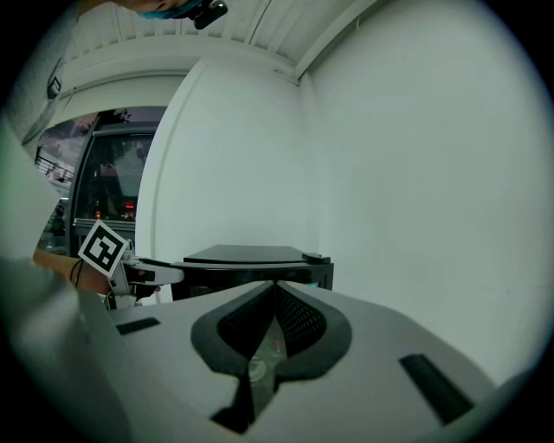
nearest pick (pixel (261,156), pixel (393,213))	pixel (393,213)
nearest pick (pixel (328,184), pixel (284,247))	pixel (284,247)
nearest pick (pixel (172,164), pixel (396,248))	pixel (396,248)
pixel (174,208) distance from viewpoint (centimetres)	56.9
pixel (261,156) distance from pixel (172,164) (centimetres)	53.0
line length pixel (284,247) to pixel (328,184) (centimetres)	49.4
